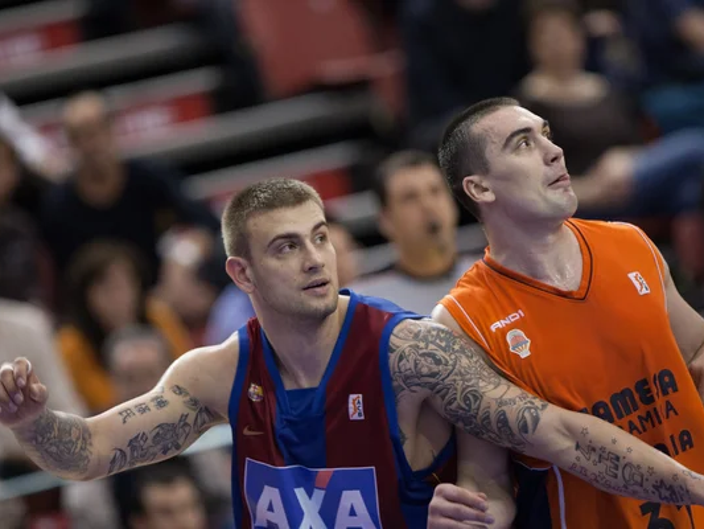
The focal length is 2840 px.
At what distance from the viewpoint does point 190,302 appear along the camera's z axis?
16485mm

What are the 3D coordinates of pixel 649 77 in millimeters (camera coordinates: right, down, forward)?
(1945, -1223, 18562)

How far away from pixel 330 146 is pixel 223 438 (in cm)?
737

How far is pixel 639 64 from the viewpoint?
18.6m

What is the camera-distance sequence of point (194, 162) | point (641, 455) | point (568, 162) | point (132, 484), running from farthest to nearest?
1. point (194, 162)
2. point (568, 162)
3. point (132, 484)
4. point (641, 455)

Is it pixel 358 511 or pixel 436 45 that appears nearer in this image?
pixel 358 511

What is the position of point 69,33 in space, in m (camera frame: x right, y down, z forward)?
(-2.08, -1.69, 20.84)

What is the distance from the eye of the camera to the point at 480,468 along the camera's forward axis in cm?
853

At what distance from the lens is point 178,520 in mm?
12813

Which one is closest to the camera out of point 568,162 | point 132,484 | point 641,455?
point 641,455

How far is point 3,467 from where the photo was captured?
13.4m

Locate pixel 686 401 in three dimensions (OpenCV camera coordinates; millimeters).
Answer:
(1013, 414, 8594)

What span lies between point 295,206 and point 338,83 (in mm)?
11922

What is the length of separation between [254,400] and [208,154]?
1081cm

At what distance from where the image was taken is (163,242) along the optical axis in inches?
682

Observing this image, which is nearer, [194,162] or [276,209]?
[276,209]

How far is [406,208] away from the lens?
1330 centimetres

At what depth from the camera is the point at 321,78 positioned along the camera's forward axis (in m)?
20.8

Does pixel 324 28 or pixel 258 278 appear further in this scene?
pixel 324 28

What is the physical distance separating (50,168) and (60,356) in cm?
305

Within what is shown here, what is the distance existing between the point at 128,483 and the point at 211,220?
4586 mm

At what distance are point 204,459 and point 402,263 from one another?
1312 millimetres

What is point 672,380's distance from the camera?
28.1 feet
